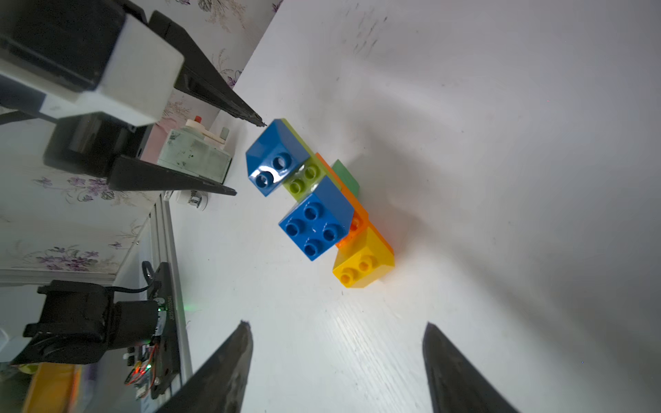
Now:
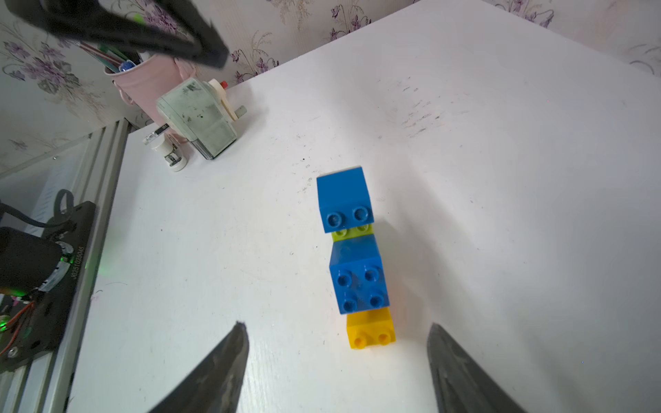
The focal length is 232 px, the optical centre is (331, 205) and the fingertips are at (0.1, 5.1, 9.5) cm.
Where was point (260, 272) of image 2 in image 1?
[279, 257]
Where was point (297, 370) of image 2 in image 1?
[329, 323]
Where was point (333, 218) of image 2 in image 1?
[260, 179]
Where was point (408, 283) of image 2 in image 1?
[397, 202]
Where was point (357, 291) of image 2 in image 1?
[310, 233]
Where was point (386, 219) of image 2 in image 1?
[364, 154]
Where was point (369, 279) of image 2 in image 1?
[313, 218]
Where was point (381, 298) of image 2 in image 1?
[332, 230]
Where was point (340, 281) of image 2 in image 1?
[291, 232]
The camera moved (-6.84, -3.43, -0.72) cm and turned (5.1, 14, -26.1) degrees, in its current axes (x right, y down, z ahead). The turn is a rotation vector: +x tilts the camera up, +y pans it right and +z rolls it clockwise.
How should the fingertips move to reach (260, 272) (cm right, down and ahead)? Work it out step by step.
In image 1: (279, 257)
Lens distortion: small
Without the rotation = (279, 257) rotated by (-5.1, -14, 26.1) degrees = (189, 239)
Disparity in x = 189 - 260 = -71 px
Pixels from centre = 189 - 331 = -142 px
Depth = (focal length * move right - pixels from centre * move ahead) / disparity = (232 * (-6.84) - (-142) * (-0.72)) / (-71) = (-1586.88 - 102.24) / (-71) = -1689.12 / (-71) = 23.8 cm
Right of the camera ~ -7.3 cm
Down from the camera ~ 6.4 cm
From the fingertips = (right, down, depth) - fingertips = (-7.3, 6.4, 23.8) - (0.1, 5.1, 9.5) = (-7.4, 1.3, 14.3) cm
Between the fingers? no
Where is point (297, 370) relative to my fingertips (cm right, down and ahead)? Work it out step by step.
In image 1: (329, 323)
Lens distortion: small
Without the rotation = (329, 323) rotated by (-5.1, -14, 26.1) degrees = (207, 330)
Disparity in x = 207 - 297 = -90 px
Pixels from centre = 207 - 331 = -124 px
Depth = (focal length * move right - pixels from centre * move ahead) / disparity = (232 * (-6.84) - (-124) * (-0.72)) / (-90) = (-1586.88 - 89.28) / (-90) = -1676.16 / (-90) = 18.6 cm
Right of the camera ~ -2.7 cm
Down from the camera ~ 12.3 cm
From the fingertips = (right, down, depth) - fingertips = (-2.7, 12.3, 18.6) - (0.1, 5.1, 9.5) = (-2.8, 7.2, 9.1) cm
Between the fingers? no
